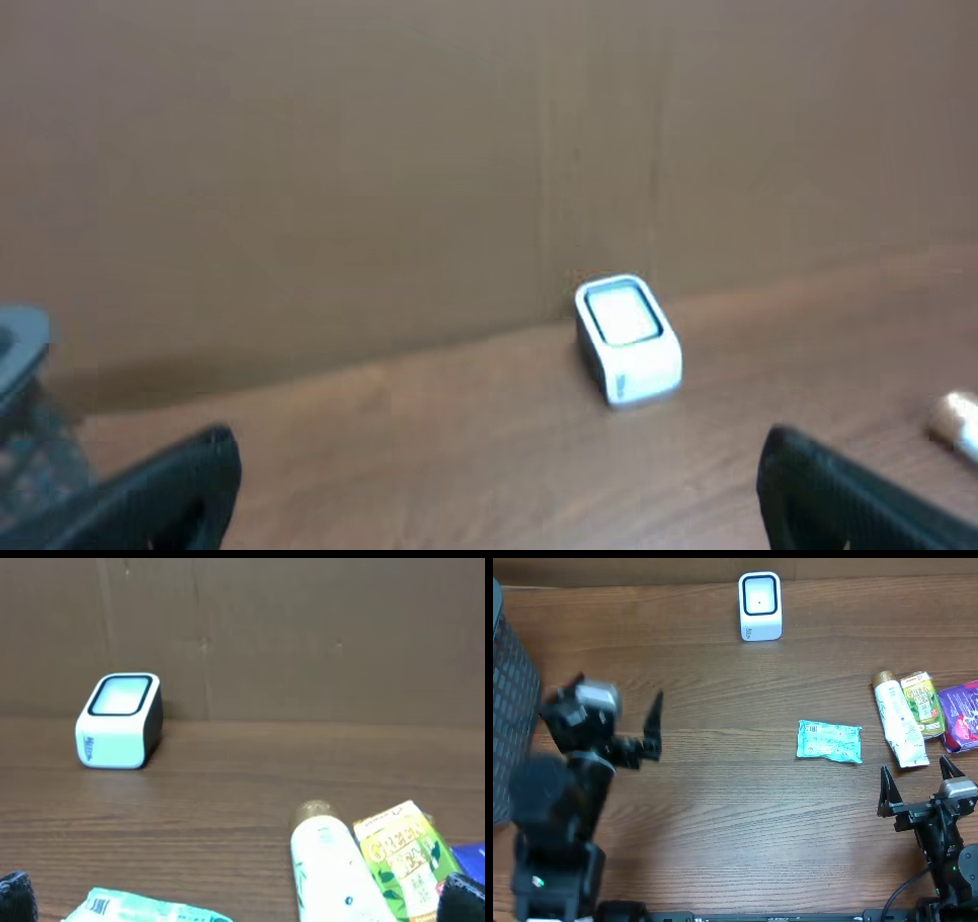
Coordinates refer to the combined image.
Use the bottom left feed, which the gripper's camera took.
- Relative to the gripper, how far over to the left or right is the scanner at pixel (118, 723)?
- About 14.4 centimeters left.
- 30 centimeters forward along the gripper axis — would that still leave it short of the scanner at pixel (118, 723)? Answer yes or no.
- yes
